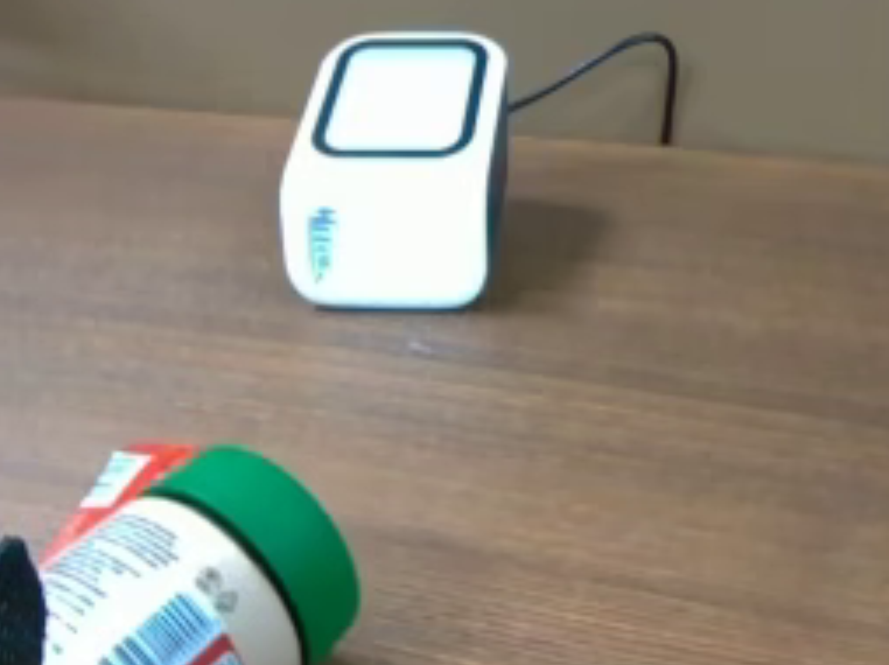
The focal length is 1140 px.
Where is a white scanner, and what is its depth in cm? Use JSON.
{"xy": [393, 187], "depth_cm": 47.6}
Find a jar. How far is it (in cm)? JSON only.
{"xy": [204, 582], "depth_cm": 26.8}
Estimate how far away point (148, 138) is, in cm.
68.3
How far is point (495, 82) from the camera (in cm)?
52.0
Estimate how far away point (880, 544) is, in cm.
36.1
